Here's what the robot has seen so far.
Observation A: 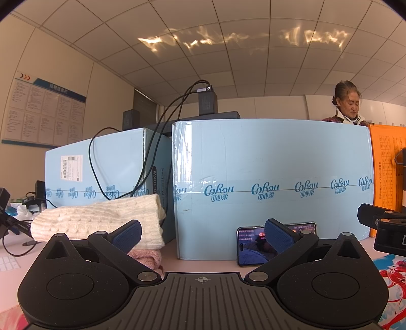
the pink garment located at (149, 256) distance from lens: 0.25 m
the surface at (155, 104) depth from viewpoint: 4.18 m
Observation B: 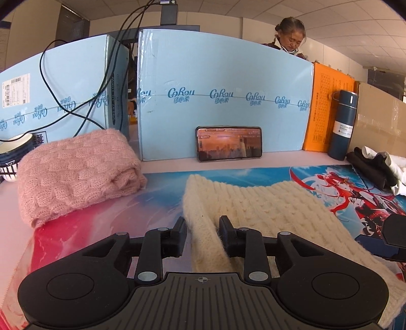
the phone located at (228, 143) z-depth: 0.41 m
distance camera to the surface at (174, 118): 0.37 m
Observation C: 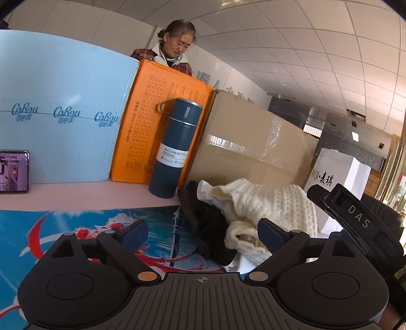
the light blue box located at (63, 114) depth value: 0.26 m
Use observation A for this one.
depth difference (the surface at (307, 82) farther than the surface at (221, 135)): 2.63 m
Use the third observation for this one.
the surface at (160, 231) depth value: 0.30 m
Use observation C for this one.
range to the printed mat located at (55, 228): 0.20 m
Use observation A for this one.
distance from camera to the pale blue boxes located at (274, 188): 0.34 m
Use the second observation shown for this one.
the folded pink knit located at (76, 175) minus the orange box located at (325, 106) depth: -0.27 m
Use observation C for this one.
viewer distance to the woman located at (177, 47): 0.85 m
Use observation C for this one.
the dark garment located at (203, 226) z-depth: 0.26 m
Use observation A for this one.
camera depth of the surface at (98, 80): 2.31 m
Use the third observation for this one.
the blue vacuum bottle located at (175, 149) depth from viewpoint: 0.39 m
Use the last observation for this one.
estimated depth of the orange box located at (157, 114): 0.41 m
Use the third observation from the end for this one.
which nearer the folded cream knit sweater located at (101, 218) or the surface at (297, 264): The surface at (297, 264)
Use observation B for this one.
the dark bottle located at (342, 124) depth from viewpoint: 0.45 m
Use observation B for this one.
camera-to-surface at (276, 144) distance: 0.49 m
